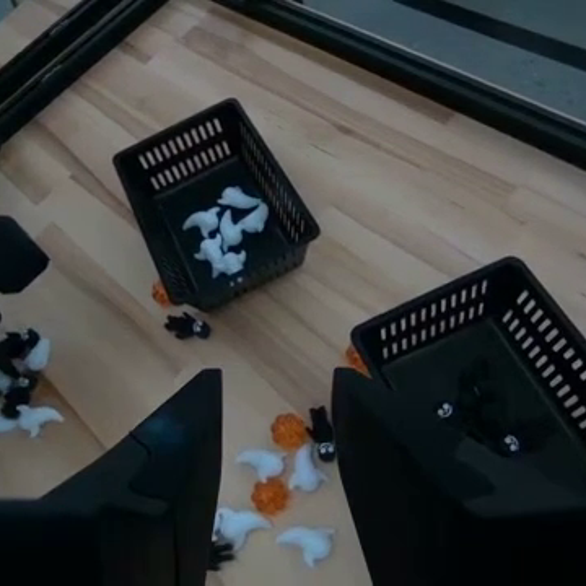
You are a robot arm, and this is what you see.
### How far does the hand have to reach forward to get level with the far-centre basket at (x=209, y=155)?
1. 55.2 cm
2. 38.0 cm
2

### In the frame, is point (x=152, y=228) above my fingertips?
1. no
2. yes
2

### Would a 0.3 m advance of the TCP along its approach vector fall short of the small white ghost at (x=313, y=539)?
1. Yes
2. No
2

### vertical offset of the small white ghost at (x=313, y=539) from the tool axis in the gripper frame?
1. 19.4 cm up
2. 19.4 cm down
2

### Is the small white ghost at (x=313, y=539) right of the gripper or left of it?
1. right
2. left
1

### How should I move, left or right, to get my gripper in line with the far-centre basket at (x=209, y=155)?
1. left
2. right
1

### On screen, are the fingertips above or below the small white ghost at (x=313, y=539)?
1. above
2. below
1

